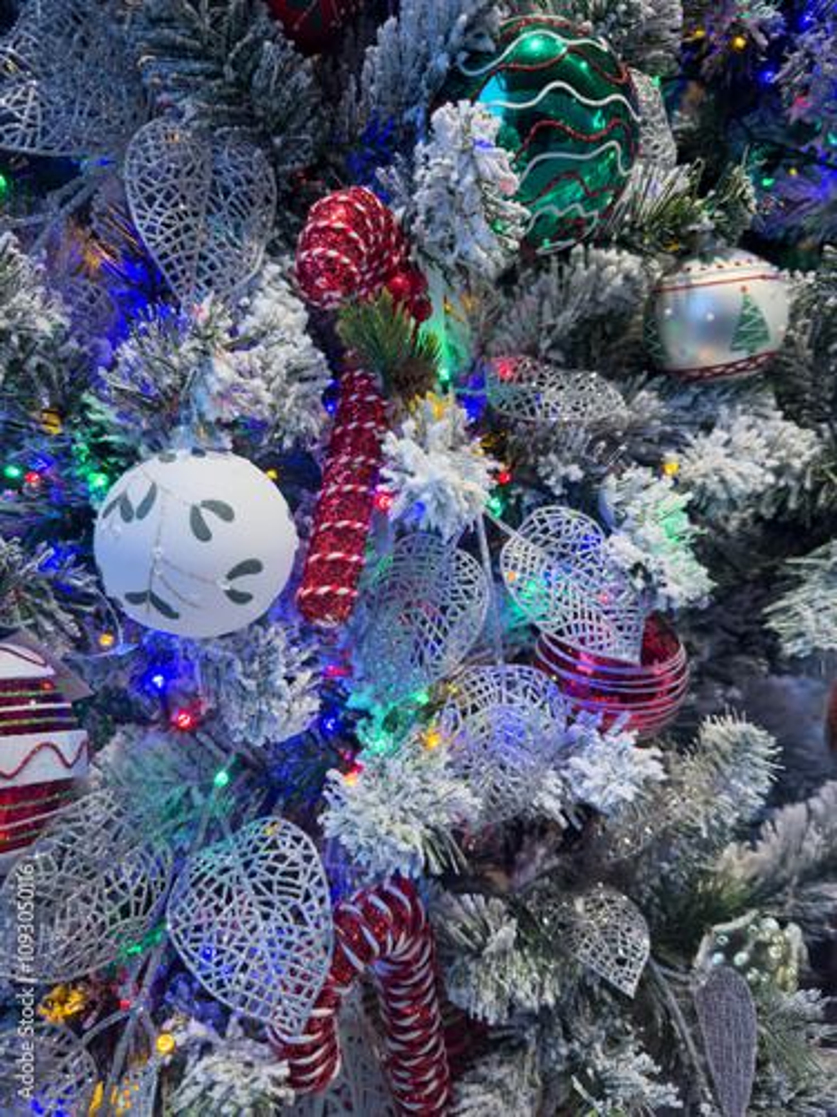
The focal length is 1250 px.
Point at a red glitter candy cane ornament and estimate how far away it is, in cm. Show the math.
Pixel: (344, 503)
Endpoints: (322, 626), (367, 374)
Span in pixels = sqrt((367 - 322)^2 + (626 - 374)^2) = 256 px
True span: about 10.6 cm
Distance = focal length * true span / span in pixels = 1250 * 10.6 / 256 = 51.8 cm
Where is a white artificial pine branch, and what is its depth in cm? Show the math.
Pixel: (465, 193)
Endpoints: (456, 106), (480, 273)
Span in pixels = sqrt((480 - 456)^2 + (273 - 106)^2) = 169 px
True span: about 6.5 cm
Distance = focal length * true span / span in pixels = 1250 * 6.5 / 169 = 48.1 cm
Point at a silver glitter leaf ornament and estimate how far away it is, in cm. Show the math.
Pixel: (257, 923)
Endpoints: (242, 829), (282, 1033)
Span in pixels = sqrt((282 - 242)^2 + (1033 - 829)^2) = 208 px
True span: about 8.6 cm
Distance = focal length * true span / span in pixels = 1250 * 8.6 / 208 = 51.7 cm
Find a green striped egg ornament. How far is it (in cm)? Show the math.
Pixel: (556, 123)
Endpoints: (525, 16), (588, 233)
Span in pixels = sqrt((588 - 525)^2 + (233 - 16)^2) = 226 px
True span: about 9.1 cm
Distance = focal length * true span / span in pixels = 1250 * 9.1 / 226 = 50.3 cm
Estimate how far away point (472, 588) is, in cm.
53.5
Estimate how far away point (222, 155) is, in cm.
52.8
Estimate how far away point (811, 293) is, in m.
0.613
